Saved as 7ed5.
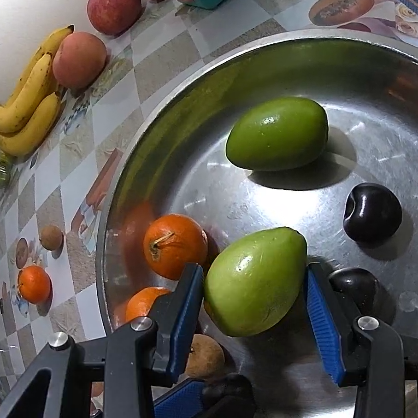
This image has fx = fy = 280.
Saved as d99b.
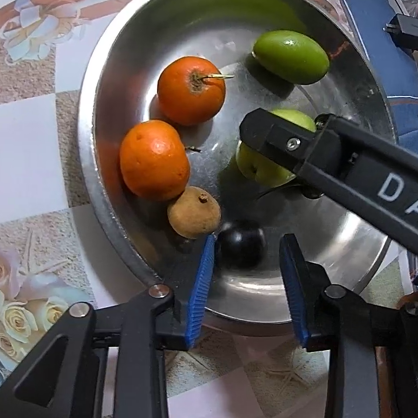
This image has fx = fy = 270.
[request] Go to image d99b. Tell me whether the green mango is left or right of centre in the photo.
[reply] right
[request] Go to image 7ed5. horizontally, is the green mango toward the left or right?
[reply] right
